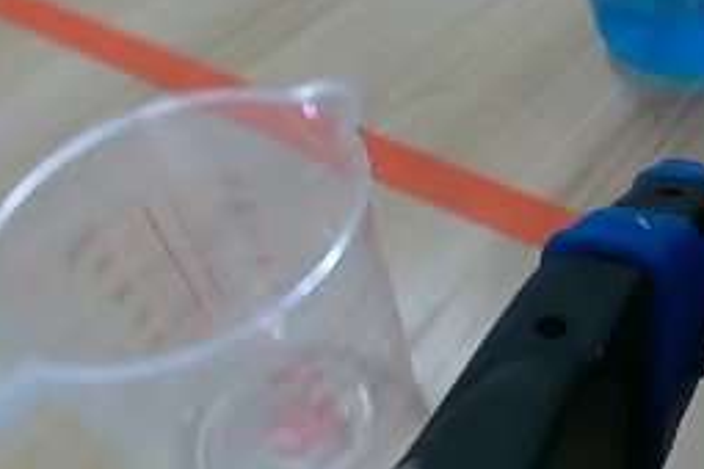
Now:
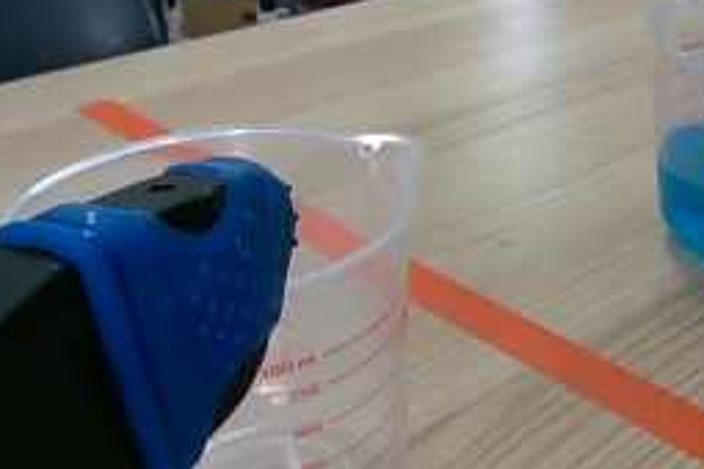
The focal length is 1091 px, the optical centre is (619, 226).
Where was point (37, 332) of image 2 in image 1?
on the gripper
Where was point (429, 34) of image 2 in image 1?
out of view
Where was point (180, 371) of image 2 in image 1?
on the gripper
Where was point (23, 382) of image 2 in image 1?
on the gripper
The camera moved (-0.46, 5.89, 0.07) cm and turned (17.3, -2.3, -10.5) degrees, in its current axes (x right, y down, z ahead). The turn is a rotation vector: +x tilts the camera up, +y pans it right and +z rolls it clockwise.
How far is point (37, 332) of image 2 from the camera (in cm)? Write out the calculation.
Match in image 1: it moves with the camera, so can't triangulate
Depth ~ 7.7 cm
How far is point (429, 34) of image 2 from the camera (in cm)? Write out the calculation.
Match in image 1: out of view, so can't triangulate
Depth ~ 66.8 cm
